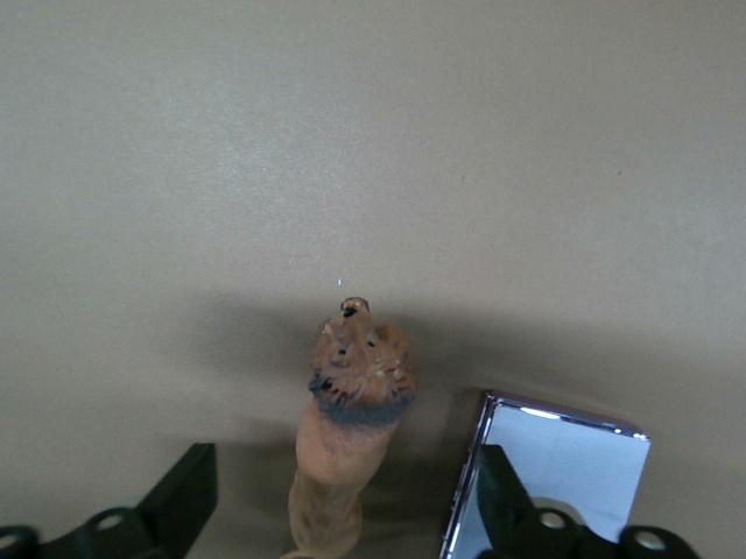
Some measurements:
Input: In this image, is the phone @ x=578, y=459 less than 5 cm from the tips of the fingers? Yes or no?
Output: no
